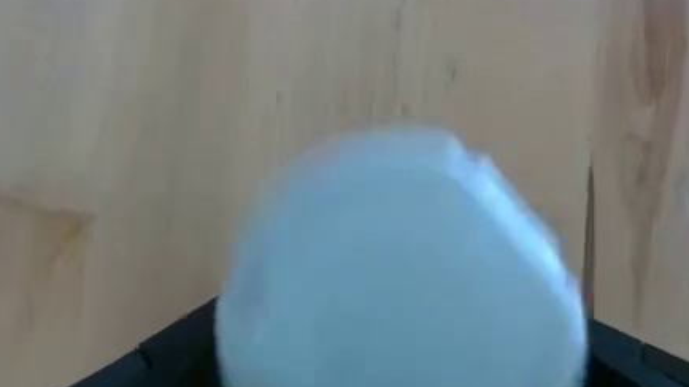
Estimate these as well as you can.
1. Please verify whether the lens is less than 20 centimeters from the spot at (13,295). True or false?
True
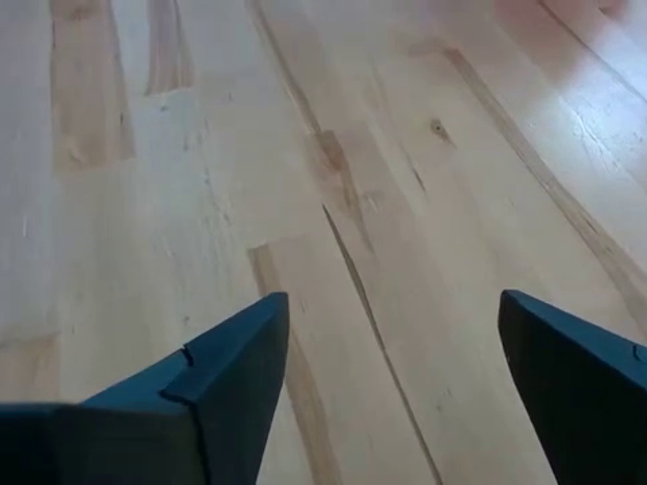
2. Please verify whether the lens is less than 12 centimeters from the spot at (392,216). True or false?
False
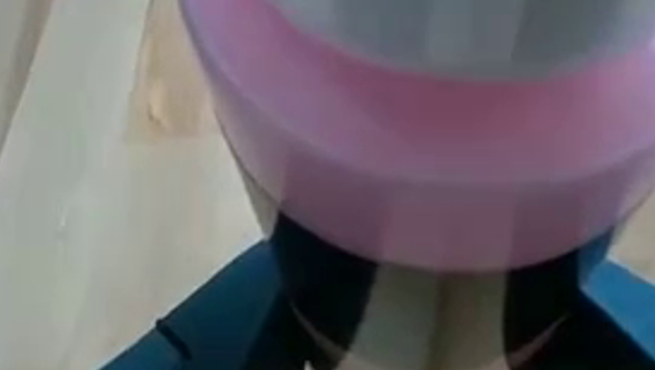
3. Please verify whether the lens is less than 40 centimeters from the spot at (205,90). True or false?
True
